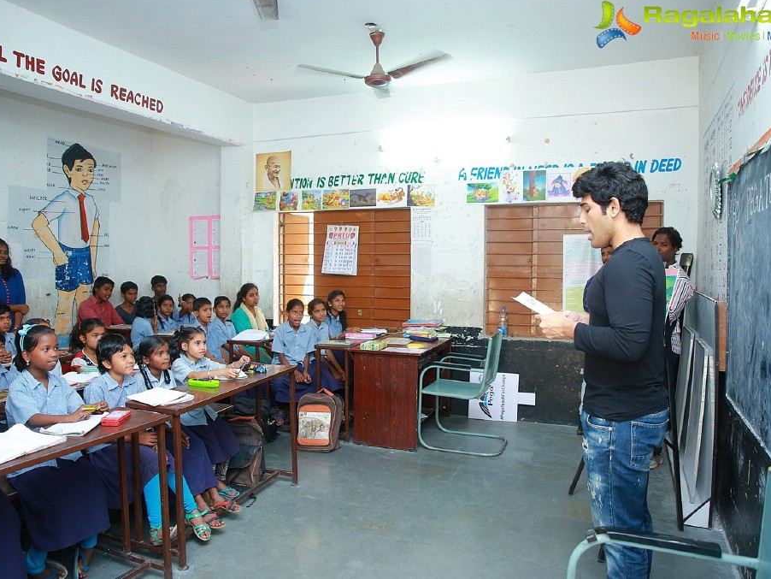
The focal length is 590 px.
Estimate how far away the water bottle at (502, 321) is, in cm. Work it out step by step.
Opposite edges: (503, 306), (503, 336)
True span ≈ 30.2 cm
Span in the image = 336 − 306 = 30 px
Depth = focal length × true span ÷ span in the image = 590 × 30.2 ÷ 30 = 593.9 cm
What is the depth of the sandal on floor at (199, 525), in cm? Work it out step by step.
Opposite edges: (191, 511), (208, 540)
True span ≈ 17.0 cm
Span in the image = √((208 − 191)² + (540 − 511)²) = 34 px
Depth = focal length × true span ÷ span in the image = 590 × 17.0 ÷ 34 = 295.0 cm
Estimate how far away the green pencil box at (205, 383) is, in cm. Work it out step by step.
Opposite edges: (186, 382), (219, 384)
True span ≈ 17.6 cm
Span in the image = √((219 − 186)² + (384 − 382)²) = 33 px
Depth = focal length × true span ÷ span in the image = 590 × 17.6 ÷ 33 = 314.7 cm
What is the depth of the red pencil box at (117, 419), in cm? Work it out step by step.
Opposite edges: (101, 418), (129, 417)
True span ≈ 11.6 cm
Span in the image = √((129 − 101)² + (418 − 417)²) = 28 px
Depth = focal length × true span ÷ span in the image = 590 × 11.6 ÷ 28 = 244.4 cm
